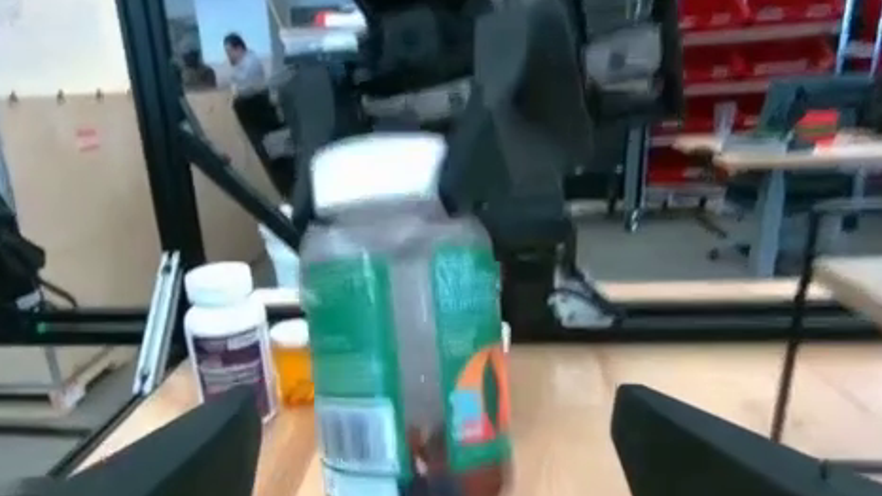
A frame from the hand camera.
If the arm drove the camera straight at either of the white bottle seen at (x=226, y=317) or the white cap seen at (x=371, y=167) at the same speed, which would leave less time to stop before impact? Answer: the white cap
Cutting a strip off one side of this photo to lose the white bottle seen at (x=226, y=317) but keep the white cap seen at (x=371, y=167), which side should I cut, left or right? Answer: left
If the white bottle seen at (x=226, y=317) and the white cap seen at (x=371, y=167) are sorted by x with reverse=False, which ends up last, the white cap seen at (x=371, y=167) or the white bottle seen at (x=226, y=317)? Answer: the white cap
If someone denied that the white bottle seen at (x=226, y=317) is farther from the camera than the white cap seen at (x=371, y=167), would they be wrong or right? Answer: wrong
